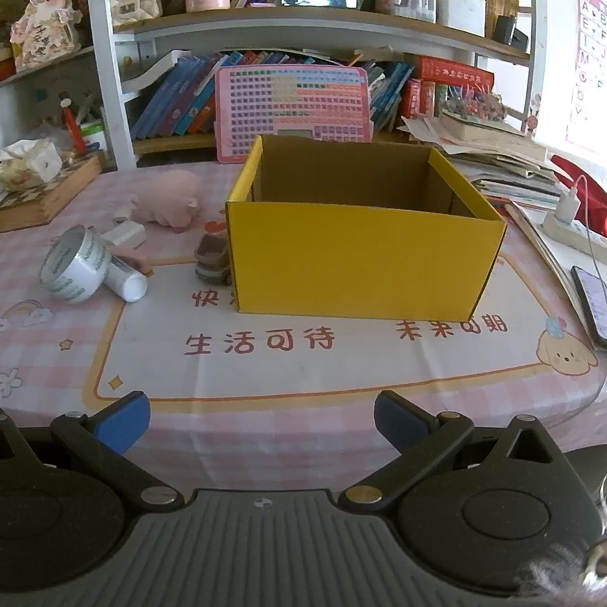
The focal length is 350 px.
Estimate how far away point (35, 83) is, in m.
0.75
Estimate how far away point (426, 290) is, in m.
0.29
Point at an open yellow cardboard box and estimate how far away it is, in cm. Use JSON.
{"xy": [365, 261], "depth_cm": 28.1}
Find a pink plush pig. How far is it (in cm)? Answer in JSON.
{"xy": [169, 199], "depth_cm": 43.5}
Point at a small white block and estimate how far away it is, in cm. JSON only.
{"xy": [124, 233], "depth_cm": 42.0}
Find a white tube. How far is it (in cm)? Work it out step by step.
Pixel: (125, 279)
Edge pixels: (116, 294), (133, 268)
Span in the image = sqrt((133 - 116)**2 + (294 - 268)**2) = 31 px
True span ~ 3.2 cm
Distance = focal length * true span / span in the image = 350 * 3.2 / 31 = 36.1 cm
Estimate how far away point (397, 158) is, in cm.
40.2
